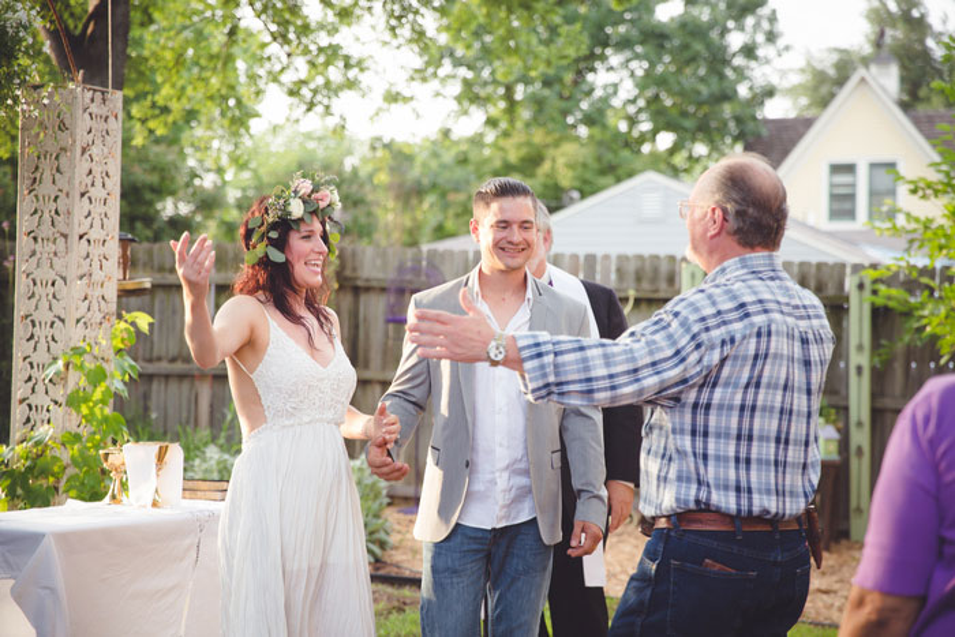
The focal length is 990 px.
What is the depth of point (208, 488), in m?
4.441
